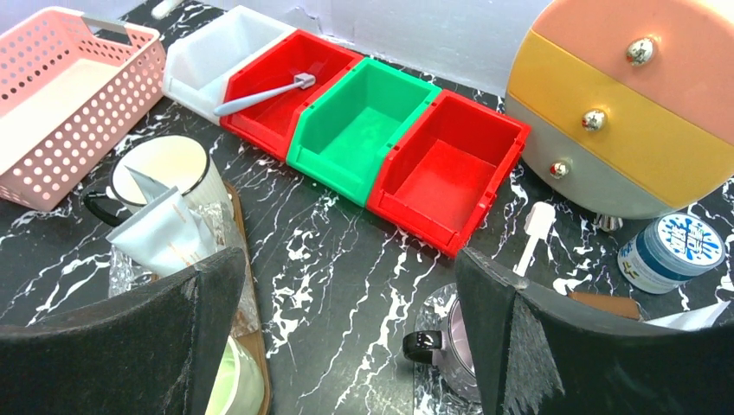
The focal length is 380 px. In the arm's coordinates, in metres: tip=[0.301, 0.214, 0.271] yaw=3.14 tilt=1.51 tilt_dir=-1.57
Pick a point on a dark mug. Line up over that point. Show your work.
Dark mug: pixel (442, 347)
Where the gripper would land: (360, 388)
Error right in the image ~ 0.067 m
Error up in the image ~ 0.015 m
Image right, in the arm's axes = (cos(yaw), sin(yaw)) = (cos(3.14), sin(3.14)) = (-1.000, 0.002)
Image up, in the arm's axes = (-sin(yaw), cos(yaw)) = (-0.002, -1.000)
Move = error right * image right + error up * image up = 0.067 * (-1.000, 0.002) + 0.015 * (-0.002, -1.000) = (-0.067, -0.015) m
Target = tip + move = (0.301, 0.214) + (-0.067, -0.015) = (0.234, 0.199) m
Length of the move = sqrt((-0.067)**2 + (-0.015)**2) = 0.069 m
Already lined up (within 0.02 m)? 0.069 >= 0.02, so no
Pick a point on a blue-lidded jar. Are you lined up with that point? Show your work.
Blue-lidded jar: pixel (671, 251)
Where the gripper would land: (360, 388)
Error right in the image ~ 0.306 m
Error up in the image ~ 0.105 m
Image right, in the arm's axes = (cos(yaw), sin(yaw)) = (cos(3.14), sin(3.14)) = (-1.000, 0.002)
Image up, in the arm's axes = (-sin(yaw), cos(yaw)) = (-0.002, -1.000)
Move = error right * image right + error up * image up = 0.306 * (-1.000, 0.002) + 0.105 * (-0.002, -1.000) = (-0.306, -0.104) m
Target = tip + move = (0.301, 0.214) + (-0.306, -0.104) = (-0.005, 0.110) m
Length of the move = sqrt((-0.306)**2 + (-0.104)**2) = 0.323 m
Lined up (within 0.02 m)? 0.323 >= 0.02, so no
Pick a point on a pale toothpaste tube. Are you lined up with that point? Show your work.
Pale toothpaste tube: pixel (164, 233)
Where the gripper would land: (360, 388)
Error right in the image ~ -0.126 m
Error up in the image ~ 0.061 m
Image right, in the arm's axes = (cos(yaw), sin(yaw)) = (cos(3.14), sin(3.14)) = (-1.000, 0.002)
Image up, in the arm's axes = (-sin(yaw), cos(yaw)) = (-0.002, -1.000)
Move = error right * image right + error up * image up = -0.126 * (-1.000, 0.002) + 0.061 * (-0.002, -1.000) = (0.126, -0.061) m
Target = tip + move = (0.301, 0.214) + (0.126, -0.061) = (0.427, 0.153) m
Length of the move = sqrt(0.126**2 + (-0.061)**2) = 0.140 m
Lined up (within 0.02 m)? 0.140 >= 0.02, so no
